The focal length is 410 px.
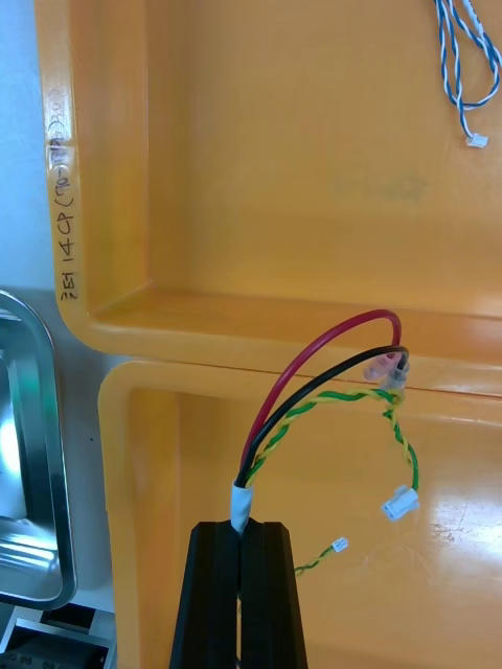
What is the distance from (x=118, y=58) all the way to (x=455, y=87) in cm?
16.2

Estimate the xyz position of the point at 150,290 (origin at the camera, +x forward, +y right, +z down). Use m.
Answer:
(0.250, -0.056, -0.027)

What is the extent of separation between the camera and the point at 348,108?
207 millimetres

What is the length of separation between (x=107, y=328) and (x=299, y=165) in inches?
5.16

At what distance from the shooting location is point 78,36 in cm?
16.5

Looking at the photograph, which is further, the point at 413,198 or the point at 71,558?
the point at 71,558

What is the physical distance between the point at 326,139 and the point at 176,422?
0.646 ft

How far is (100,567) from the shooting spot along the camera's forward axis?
0.336 m

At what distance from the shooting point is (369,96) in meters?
0.204

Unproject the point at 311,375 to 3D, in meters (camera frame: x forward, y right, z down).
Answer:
(0.185, 0.031, 0.019)

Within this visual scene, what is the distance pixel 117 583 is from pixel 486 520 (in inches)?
9.24

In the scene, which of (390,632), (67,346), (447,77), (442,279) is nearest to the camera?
(447,77)

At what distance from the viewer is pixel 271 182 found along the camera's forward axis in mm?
225

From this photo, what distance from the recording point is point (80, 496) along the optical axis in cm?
31.7

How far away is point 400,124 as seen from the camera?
0.674 feet

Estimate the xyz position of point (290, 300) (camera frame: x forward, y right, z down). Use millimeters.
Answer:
(242, 28, -20)

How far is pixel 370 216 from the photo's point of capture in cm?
22.1

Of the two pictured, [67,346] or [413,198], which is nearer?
[413,198]

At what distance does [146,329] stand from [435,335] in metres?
0.138

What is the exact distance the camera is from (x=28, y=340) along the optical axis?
0.935 ft

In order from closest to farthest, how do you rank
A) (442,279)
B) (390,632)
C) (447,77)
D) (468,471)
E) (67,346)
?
(447,77) → (442,279) → (468,471) → (67,346) → (390,632)

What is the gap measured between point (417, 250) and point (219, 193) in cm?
11.3

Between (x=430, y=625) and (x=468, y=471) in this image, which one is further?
(x=430, y=625)
